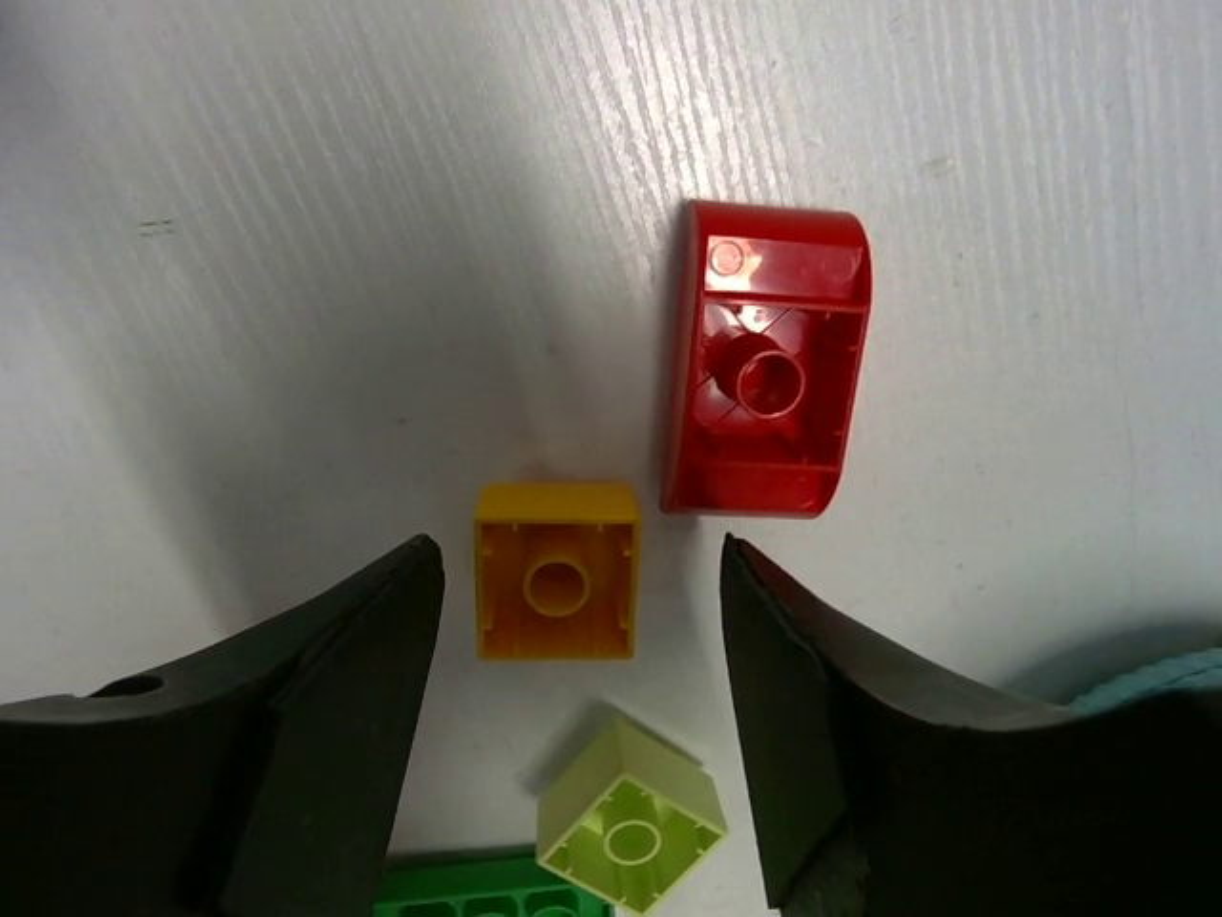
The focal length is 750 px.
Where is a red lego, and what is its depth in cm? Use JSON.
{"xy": [774, 306], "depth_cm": 13.2}
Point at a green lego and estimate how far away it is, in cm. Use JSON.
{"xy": [631, 816], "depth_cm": 16.8}
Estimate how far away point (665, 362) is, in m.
0.16
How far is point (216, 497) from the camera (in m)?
0.16
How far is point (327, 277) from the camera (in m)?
0.14
